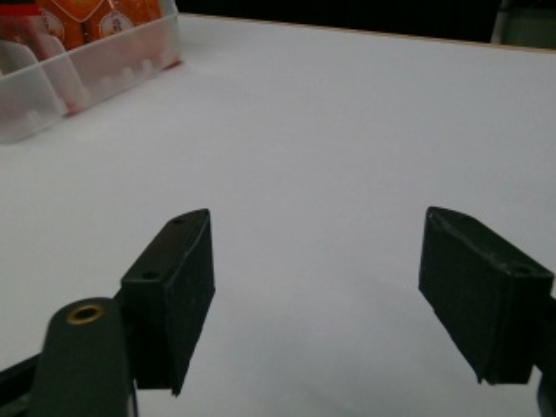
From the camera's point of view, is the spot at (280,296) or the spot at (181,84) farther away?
spot at (181,84)

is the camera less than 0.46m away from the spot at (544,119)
yes

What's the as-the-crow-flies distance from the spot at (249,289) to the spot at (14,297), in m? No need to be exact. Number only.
0.12

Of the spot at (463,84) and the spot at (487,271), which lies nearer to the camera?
spot at (487,271)

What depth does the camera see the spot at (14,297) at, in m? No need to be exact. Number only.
0.19

